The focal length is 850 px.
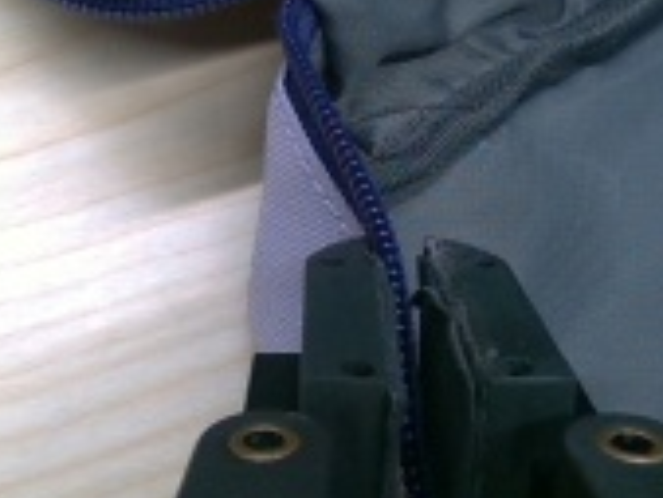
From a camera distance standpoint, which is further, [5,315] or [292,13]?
[5,315]

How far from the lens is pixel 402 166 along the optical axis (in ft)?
0.42

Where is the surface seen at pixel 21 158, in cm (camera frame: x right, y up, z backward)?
(-5.3, 1.5, -14.5)

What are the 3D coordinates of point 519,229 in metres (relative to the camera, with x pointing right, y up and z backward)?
(0.028, 0.003, -0.126)

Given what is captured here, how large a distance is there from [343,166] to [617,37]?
0.07 meters

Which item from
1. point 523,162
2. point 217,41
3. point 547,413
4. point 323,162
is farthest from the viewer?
point 217,41

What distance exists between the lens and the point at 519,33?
0.14 meters

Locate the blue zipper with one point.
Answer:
[362,194]

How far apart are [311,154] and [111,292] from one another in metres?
0.05

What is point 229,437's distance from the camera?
0.235ft

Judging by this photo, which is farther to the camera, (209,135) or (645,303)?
(209,135)

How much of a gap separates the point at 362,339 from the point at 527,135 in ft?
0.21

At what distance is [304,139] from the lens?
0.11 metres

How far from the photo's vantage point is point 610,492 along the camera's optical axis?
6.6 cm

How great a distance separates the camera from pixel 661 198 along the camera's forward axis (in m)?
0.13

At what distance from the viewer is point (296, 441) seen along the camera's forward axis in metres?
0.07

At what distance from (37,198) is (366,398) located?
0.09 m

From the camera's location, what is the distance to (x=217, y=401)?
0.430ft
